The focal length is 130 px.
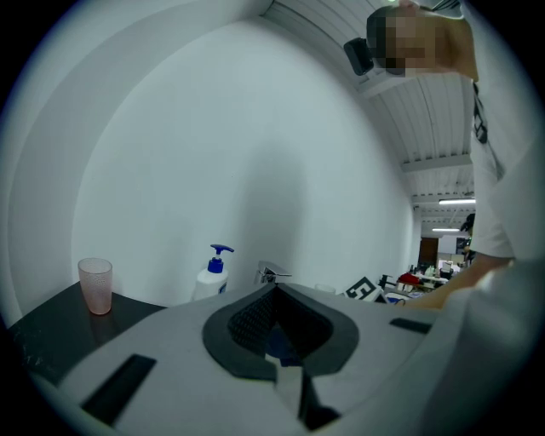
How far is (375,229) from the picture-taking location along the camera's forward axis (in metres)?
0.825

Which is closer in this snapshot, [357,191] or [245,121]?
[245,121]

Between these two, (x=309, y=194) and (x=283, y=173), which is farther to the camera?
(x=309, y=194)

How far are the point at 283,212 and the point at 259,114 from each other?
13.79 inches

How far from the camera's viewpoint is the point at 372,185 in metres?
0.792

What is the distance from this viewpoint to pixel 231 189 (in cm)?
33.7

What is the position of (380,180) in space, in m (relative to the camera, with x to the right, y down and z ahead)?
(0.908, -0.326, 0.892)

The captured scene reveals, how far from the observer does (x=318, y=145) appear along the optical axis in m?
0.504

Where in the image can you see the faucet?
(275,274)

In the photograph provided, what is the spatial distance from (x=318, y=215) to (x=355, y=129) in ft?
2.490

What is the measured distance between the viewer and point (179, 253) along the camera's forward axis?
0.273 metres

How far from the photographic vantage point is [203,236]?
30.5 centimetres

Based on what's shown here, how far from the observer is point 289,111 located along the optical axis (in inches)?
17.04

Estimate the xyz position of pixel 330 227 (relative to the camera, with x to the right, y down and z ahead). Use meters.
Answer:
(0.251, 0.042, 0.538)

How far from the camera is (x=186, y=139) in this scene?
27.2cm

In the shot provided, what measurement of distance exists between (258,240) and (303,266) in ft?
0.704

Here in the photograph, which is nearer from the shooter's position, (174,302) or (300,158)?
(174,302)

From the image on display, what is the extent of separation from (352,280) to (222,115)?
1000 mm
